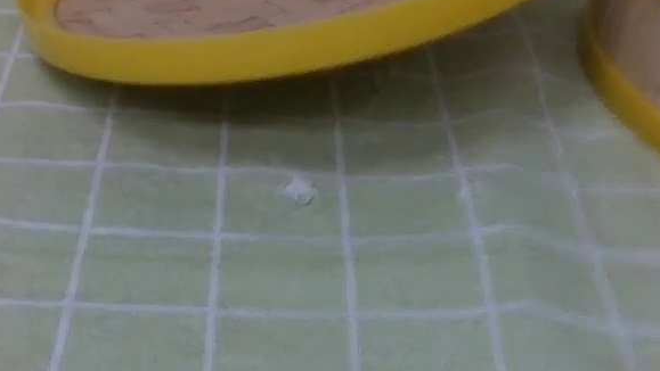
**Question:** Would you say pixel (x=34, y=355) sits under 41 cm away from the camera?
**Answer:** Yep

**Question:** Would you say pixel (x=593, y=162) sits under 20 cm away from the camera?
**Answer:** Nope

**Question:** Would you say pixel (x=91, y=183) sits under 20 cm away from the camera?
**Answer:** Nope

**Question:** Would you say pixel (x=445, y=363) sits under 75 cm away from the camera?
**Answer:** Yep

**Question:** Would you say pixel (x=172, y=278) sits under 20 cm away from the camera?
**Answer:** Nope

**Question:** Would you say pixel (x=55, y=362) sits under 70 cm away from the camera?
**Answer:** Yep

